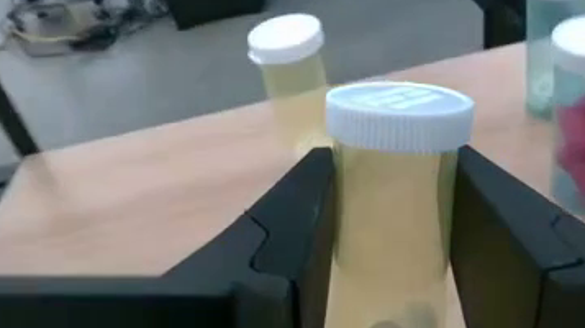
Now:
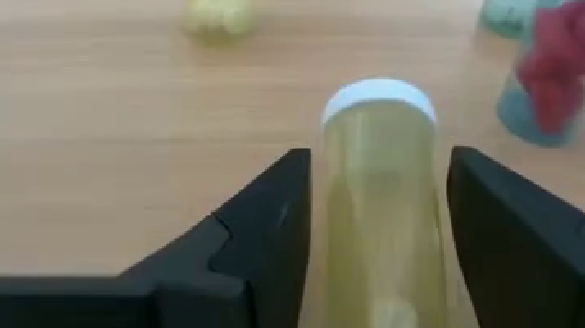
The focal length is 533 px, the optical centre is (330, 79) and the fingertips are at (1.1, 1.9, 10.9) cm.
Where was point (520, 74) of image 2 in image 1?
[559, 161]
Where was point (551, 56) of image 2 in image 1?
[577, 145]
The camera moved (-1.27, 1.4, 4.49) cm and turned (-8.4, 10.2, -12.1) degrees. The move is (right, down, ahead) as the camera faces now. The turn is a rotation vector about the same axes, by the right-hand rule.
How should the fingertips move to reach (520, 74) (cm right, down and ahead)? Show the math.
Same point in image 1: (559, 161)
Lens distortion: small
Corrected for the turn = (559, 161) rotated by (8.4, -10.2, 12.1) degrees = (439, 114)
Shift in x = 439 − 520 = -81 px
Pixels from centre = 439 − 330 = 109 px
Depth = (focal length × move right − pixels from centre × move ahead) / shift = (533 × (-1.27) − 109 × 4.49) / (-81) = (-676.91 − 489.41) / (-81) = -1166.32 / (-81) = 14.4 cm
Right of the camera = (x − centre x) × depth / focal length = (520 − 330) × 14.4 / 533 = 5.1 cm
Down from the camera = (y − centre y) × depth / focal length = (74 − 79) × 14.4 / 533 = -0.1 cm
Offset = (right, down, depth) − fingertips = (5.1, -0.1, 14.4) − (1.1, 1.9, 10.9) = (4.0, -2.0, 3.5) cm
Between the fingers? no
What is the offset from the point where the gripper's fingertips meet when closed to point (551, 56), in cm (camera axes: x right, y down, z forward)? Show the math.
Same point in image 1: (577, 145)
Lens distortion: small
Corrected for the turn = (577, 145) rotated by (8.4, -10.2, 12.1) degrees = (458, 102)
Shift in x = 458 − 551 = -93 px
Pixels from centre = 458 − 330 = 128 px
Depth = (focal length × move right − pixels from centre × move ahead) / shift = (533 × (-1.27) − 128 × 4.49) / (-93) = (-676.91 − 574.72) / (-93) = -1251.63 / (-93) = 13.5 cm
Right of the camera = (x − centre x) × depth / focal length = (551 − 330) × 13.5 / 533 = 5.6 cm
Down from the camera = (y − centre y) × depth / focal length = (56 − 79) × 13.5 / 533 = -0.6 cm
Offset = (right, down, depth) − fingertips = (5.6, -0.6, 13.5) − (1.1, 1.9, 10.9) = (4.5, -2.5, 2.6) cm
Between the fingers? no
